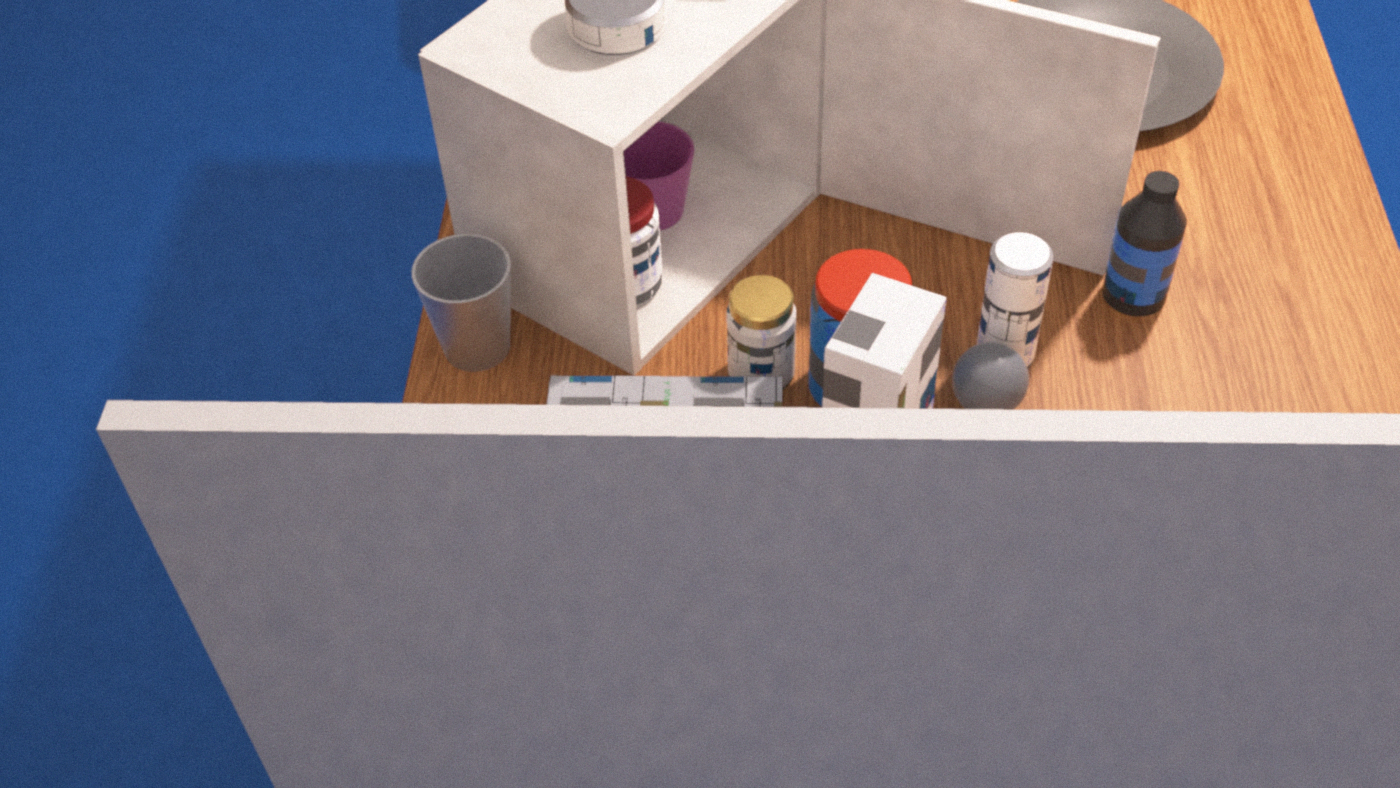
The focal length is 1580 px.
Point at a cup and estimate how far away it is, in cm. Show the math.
Location: (465, 277)
Opposite edges: (461, 234), (461, 369)
Apparent size = 369 - 234 = 135 px
Actual size ≈ 12.3 cm
Depth = focal length * actual size / apparent size = 1580 * 12.3 / 135 = 144.0 cm
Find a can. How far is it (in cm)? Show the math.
Location: (1016, 293)
Opposite edges: (1004, 344), (1025, 233)
Apparent size = sqrt((1025 - 1004)^2 + (344 - 233)^2) = 113 px
Actual size ≈ 10.2 cm
Depth = focal length * actual size / apparent size = 1580 * 10.2 / 113 = 142.6 cm
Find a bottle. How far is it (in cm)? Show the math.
Location: (1145, 248)
Opposite edges: (1114, 235), (1179, 251)
Apparent size = sqrt((1179 - 1114)^2 + (251 - 235)^2) = 67 px
Actual size ≈ 5.9 cm
Depth = focal length * actual size / apparent size = 1580 * 5.9 / 67 = 139.1 cm
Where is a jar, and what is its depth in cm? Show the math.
Location: (761, 329)
Opposite edges: (761, 275), (761, 376)
Apparent size = 376 - 275 = 101 px
Actual size ≈ 8.9 cm
Depth = focal length * actual size / apparent size = 1580 * 8.9 / 101 = 139.2 cm
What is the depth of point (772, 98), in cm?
154.3
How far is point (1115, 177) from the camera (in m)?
1.421
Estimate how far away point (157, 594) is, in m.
2.433
